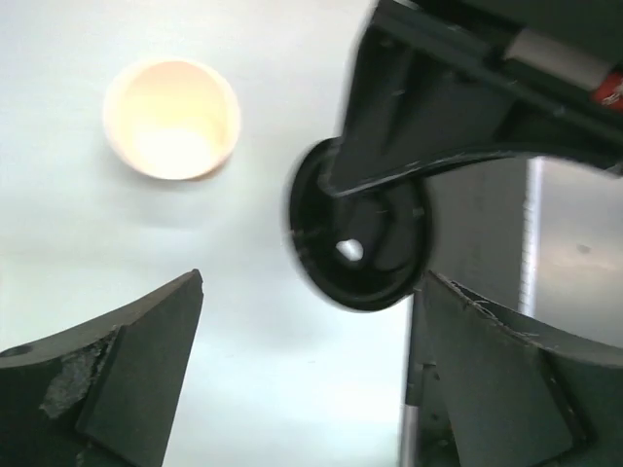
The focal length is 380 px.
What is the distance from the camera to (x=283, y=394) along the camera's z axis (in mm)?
366

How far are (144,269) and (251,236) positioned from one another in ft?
0.339

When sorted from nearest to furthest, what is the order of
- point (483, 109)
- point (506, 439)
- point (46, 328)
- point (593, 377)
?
point (593, 377)
point (506, 439)
point (483, 109)
point (46, 328)

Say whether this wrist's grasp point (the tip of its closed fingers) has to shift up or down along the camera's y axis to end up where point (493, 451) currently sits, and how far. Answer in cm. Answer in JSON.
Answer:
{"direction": "down", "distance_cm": 3.5}

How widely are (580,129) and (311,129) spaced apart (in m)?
0.293

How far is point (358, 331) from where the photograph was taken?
377mm

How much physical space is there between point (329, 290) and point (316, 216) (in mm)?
40

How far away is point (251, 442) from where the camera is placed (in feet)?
1.182

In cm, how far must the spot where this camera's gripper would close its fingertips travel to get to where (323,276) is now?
5.6

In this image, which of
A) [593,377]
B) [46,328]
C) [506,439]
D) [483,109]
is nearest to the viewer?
[593,377]

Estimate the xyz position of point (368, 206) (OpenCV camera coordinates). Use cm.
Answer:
(2.6, -1.5, 18.6)

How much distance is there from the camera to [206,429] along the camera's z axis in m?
0.355

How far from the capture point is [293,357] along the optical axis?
368 mm

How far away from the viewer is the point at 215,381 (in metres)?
0.357

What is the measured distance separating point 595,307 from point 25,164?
0.588 metres

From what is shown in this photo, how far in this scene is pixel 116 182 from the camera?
0.351 m

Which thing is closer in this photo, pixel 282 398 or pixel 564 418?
pixel 564 418

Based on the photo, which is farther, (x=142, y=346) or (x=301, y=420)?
(x=301, y=420)

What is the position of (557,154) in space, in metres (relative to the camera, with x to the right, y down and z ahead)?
(0.070, -0.024, 0.109)

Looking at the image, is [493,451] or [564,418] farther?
[493,451]

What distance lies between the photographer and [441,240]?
0.389m

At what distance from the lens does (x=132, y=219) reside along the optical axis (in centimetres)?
35.2

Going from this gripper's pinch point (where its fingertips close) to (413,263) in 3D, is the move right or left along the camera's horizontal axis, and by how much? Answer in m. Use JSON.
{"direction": "right", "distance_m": 0.047}

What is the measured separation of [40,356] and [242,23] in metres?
0.379

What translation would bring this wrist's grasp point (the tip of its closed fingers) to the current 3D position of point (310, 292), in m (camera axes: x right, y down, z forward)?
(-0.003, 0.037, 0.222)

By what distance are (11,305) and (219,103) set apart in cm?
25.9

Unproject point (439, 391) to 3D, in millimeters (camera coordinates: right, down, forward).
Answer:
(126, 157, 382)
